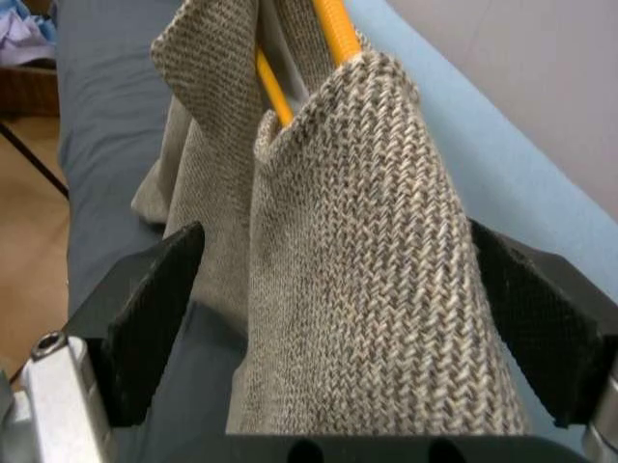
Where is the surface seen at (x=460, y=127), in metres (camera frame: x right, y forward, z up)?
(0.265, 0.537, 0.135)

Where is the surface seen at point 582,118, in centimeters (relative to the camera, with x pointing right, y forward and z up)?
(43.2, 48.4, 13.4)

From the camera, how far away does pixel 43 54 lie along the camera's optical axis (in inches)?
45.14

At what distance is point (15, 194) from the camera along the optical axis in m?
1.048

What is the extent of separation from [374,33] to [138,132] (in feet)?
1.943

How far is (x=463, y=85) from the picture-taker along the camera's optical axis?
0.567 metres

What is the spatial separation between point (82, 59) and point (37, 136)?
1.549 feet

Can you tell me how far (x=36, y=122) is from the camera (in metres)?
1.188

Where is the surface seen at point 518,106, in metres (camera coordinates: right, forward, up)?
(0.384, 0.562, 0.171)

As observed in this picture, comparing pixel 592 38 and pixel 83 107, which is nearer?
pixel 592 38

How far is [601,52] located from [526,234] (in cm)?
22.6

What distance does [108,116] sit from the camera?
2.597 feet

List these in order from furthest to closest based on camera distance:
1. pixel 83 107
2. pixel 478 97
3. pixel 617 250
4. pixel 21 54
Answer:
pixel 21 54 → pixel 83 107 → pixel 478 97 → pixel 617 250

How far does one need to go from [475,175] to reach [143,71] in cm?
88.0

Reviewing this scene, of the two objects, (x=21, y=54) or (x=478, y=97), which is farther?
(x=21, y=54)

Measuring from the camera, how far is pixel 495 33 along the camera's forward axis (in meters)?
0.570

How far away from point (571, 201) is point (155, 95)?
92.9 centimetres

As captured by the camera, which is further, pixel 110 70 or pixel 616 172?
pixel 110 70

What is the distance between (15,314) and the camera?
86.7cm

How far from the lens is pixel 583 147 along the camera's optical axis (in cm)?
49.0

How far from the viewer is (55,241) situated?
0.990 m

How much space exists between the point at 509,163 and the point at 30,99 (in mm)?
1549

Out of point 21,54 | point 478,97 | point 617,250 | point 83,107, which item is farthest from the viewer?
point 21,54
